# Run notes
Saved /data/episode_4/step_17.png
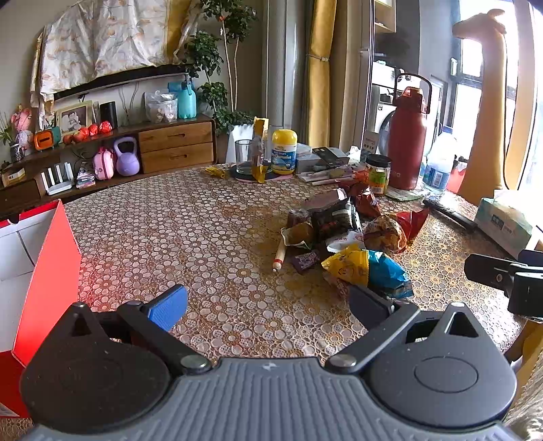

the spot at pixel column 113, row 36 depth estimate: 106 cm
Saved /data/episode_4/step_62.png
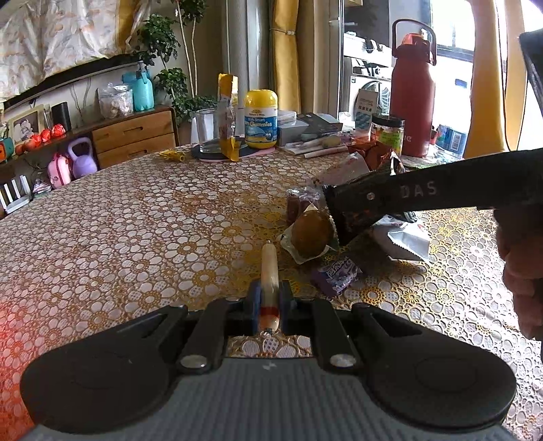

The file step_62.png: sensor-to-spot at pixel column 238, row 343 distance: 15 cm
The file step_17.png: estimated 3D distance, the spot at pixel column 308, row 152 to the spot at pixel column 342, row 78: 113 cm
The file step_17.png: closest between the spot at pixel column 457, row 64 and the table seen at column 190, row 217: the table seen at column 190, row 217
